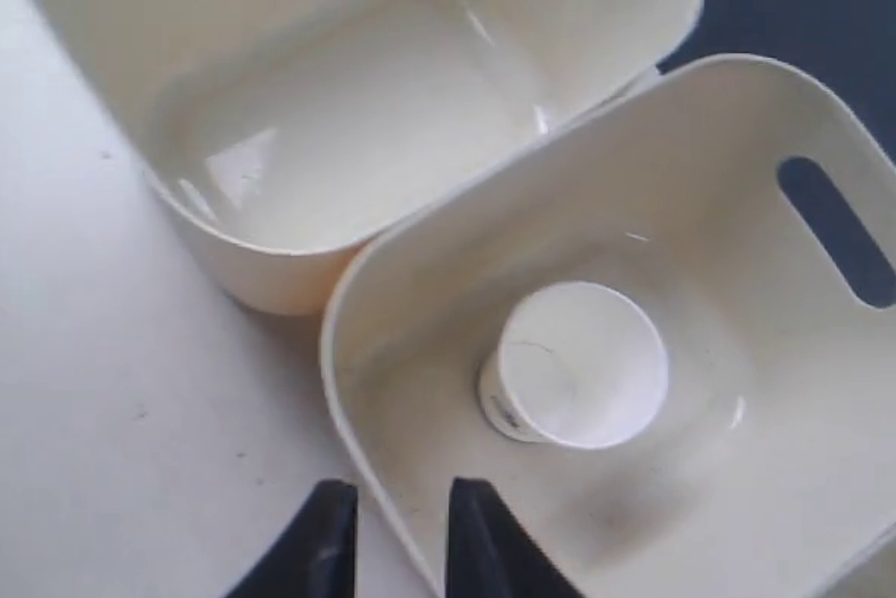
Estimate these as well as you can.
**distance left right from fingers to the white paper cup? Measure in centimeters. Round it.**
9 cm to the right, approximately.

**If the gripper moves 35 cm in the direction it points, is it still short of the white paper cup, or not? (yes/no)**
No

